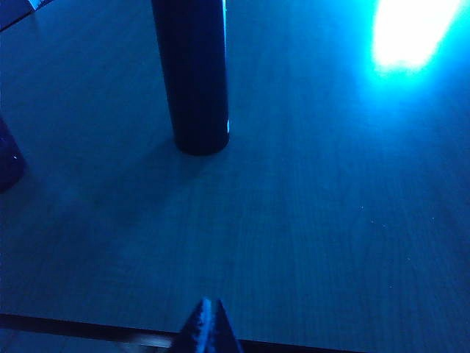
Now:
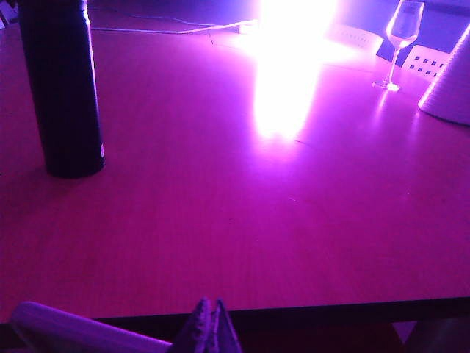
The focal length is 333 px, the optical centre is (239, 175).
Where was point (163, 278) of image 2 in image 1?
[304, 298]
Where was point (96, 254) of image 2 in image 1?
[232, 255]
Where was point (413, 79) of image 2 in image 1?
out of view
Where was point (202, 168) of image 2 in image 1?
[334, 146]
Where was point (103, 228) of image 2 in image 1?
[235, 223]
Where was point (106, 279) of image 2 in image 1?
[245, 290]
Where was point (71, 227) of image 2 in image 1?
[205, 219]
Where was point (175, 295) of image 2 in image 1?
[320, 323]
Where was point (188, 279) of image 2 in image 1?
[332, 304]
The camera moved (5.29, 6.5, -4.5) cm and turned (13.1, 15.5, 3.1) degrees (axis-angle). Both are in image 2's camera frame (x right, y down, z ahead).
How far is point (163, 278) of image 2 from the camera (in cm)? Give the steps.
Same point in image 1: (304, 298)
Lens distortion: small
With the camera's turn undone = (304, 298) rotated by (-13.1, -15.5, -3.1) degrees = (224, 389)
Parallax in y = 389 - 278 = 111 px
Pixels from centre = 389 - 175 = 214 px
Depth = (focal length * move down - pixels from centre * move ahead) / parallax = (333 * 6.5 - 214 * (-4.5)) / 111 = (2164.5 - (-963)) / 111 = 3127.5 / 111 = 28.2 cm
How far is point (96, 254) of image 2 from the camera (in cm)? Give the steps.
Same point in image 1: (232, 255)
Lens distortion: small
With the camera's turn undone = (232, 255) rotated by (-13.1, -15.5, -3.1) degrees = (141, 351)
Parallax in y = 351 - 254 = 97 px
Pixels from centre = 351 - 175 = 176 px
Depth = (focal length * move down - pixels from centre * move ahead) / parallax = (333 * 6.5 - 176 * (-4.5)) / 97 = (2164.5 - (-792)) / 97 = 2956.5 / 97 = 30.5 cm
